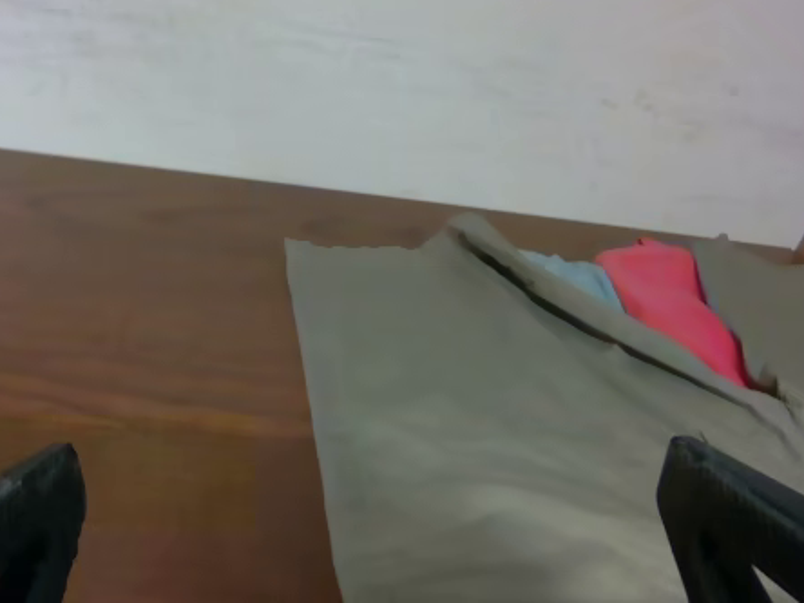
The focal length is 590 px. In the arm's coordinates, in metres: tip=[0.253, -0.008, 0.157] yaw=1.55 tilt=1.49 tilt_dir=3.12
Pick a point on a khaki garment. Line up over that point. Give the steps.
Khaki garment: pixel (553, 402)
Going straight down, the gripper lands: below the image
Gap right in the image ≈ 0.129 m
Gap up in the image ≈ 0.207 m
Image right, in the arm's axes = (cos(yaw), sin(yaw)) = (cos(1.55), sin(1.55)) = (0.021, 1.000)
Image up, in the arm's axes = (-sin(yaw), cos(yaw)) = (-1.000, 0.021)
Move = gap right · image right + gap up · image up = 0.129 · (0.021, 1.000) + 0.207 · (-1.000, 0.021) = (-0.204, 0.133) m
New position = tip + move = (0.253, -0.008) + (-0.204, 0.133) = (0.049, 0.125) m
Length of the move = √((-0.204)² + 0.133²) = 0.244 m
Lined up before moving (within 0.02 m)? 0.244 ≥ 0.02, so no
